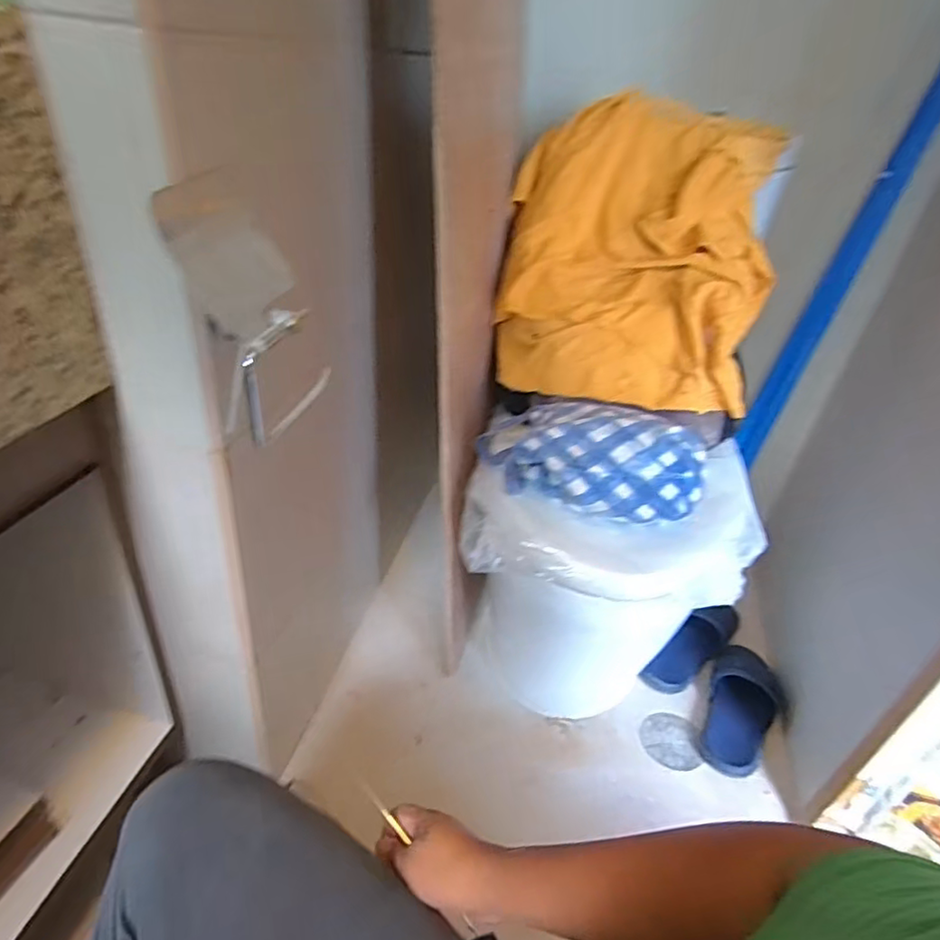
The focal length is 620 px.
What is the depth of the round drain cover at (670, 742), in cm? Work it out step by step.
Opposite edges: (638, 737), (696, 737)
Physical size ~ 10.0 cm
Apparent size = 696 - 638 = 58 px
Depth = focal length * physical size / apparent size = 620 * 10.0 / 58 = 106.9 cm
